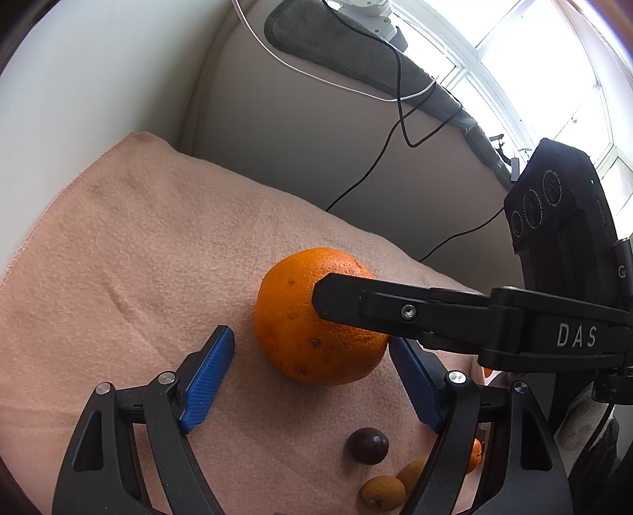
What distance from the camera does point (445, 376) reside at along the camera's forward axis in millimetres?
71

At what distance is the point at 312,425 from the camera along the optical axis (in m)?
0.111

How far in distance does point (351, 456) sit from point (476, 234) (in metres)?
0.499

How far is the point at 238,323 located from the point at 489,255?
615 millimetres

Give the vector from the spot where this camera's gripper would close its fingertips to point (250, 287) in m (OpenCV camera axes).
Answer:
(-0.037, -0.021, 0.012)

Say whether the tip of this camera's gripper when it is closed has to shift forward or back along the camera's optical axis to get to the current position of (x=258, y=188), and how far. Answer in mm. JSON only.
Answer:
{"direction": "forward", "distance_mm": 68}

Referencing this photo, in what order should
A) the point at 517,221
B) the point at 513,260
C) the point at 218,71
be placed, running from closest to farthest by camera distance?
the point at 517,221, the point at 218,71, the point at 513,260

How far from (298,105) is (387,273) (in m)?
0.235

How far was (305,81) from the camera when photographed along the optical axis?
0.791 ft

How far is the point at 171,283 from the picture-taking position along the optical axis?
116mm

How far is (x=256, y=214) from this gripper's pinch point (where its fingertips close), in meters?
0.096

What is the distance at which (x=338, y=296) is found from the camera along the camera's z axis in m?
0.092

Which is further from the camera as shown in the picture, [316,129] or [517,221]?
[316,129]

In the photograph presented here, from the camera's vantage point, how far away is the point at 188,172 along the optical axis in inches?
6.51

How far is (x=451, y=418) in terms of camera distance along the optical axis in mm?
52

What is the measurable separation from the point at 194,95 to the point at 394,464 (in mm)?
442

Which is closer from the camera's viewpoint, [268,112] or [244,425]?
[244,425]

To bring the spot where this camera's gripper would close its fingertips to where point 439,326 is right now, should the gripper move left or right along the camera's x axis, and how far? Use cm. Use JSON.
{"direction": "right", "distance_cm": 3.8}

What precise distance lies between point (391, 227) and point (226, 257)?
13.41 inches

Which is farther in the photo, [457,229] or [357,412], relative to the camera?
[457,229]

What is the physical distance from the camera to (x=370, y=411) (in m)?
0.134

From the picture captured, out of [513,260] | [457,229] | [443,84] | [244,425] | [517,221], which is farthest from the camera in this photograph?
[443,84]

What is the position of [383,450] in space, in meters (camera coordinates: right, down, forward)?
(0.040, 0.105, 0.103)

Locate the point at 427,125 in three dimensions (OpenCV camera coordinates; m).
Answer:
(0.163, -0.195, 0.276)

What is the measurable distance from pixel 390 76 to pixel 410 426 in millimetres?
367

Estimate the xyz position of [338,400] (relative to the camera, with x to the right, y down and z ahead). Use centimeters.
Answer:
(1.6, 8.2, 12.9)

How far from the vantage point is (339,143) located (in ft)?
0.999
